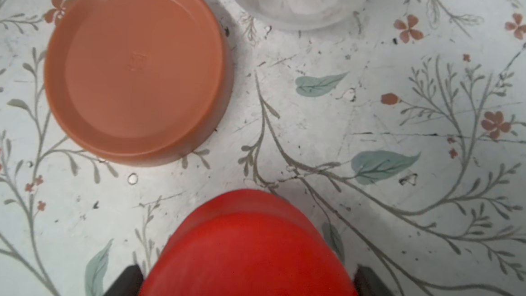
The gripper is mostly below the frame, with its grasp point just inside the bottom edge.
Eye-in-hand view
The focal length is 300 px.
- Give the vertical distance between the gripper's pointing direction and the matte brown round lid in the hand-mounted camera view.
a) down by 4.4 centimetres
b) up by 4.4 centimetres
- b) up by 4.4 centimetres
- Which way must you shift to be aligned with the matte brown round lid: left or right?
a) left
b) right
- a) left
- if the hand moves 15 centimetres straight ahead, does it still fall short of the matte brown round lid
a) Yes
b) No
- b) No
